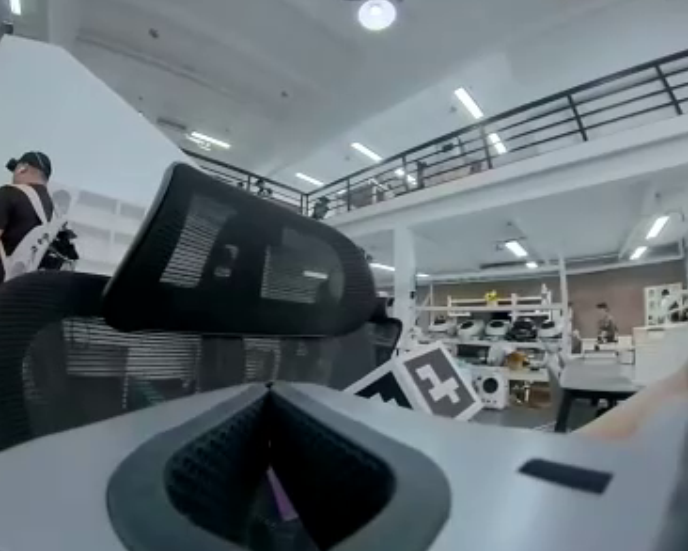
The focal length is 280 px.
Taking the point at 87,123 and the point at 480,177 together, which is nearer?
the point at 87,123

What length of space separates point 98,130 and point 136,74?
13.705 feet

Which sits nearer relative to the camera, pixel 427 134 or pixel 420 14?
pixel 420 14

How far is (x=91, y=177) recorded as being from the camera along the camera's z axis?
6.105 feet

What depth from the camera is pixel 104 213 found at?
1.93 m

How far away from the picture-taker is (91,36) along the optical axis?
2.91 metres

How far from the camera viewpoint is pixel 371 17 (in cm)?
293.6

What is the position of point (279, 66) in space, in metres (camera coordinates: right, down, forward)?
(-1.112, -4.236, 4.771)

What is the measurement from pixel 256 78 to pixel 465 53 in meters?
4.07

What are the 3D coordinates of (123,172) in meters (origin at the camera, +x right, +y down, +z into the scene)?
(-2.122, -1.015, 2.105)

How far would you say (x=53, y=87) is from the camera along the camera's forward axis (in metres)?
1.48

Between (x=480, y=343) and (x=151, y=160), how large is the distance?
420.2 cm

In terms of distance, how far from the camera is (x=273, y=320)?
32.0 centimetres

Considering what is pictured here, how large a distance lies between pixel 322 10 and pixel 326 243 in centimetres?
551.7

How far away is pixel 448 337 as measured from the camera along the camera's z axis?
12.368 ft

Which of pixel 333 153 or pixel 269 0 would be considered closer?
pixel 269 0

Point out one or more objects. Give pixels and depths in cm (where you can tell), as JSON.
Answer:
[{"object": "person", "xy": [15, 219]}, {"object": "chair", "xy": [234, 267], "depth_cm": 27.7}]

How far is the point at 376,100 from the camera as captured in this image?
513.7cm
